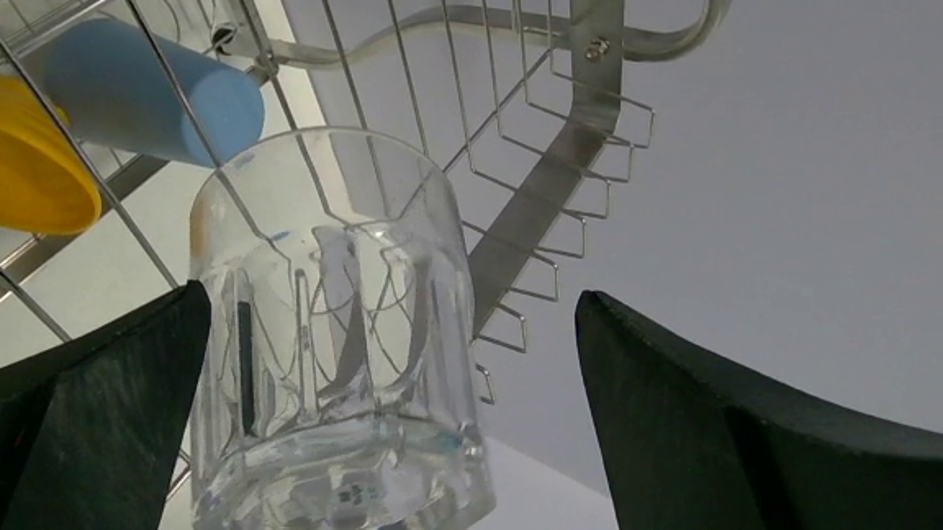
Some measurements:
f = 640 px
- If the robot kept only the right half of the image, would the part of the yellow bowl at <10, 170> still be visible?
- no
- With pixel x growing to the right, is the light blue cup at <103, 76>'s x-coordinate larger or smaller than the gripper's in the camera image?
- smaller
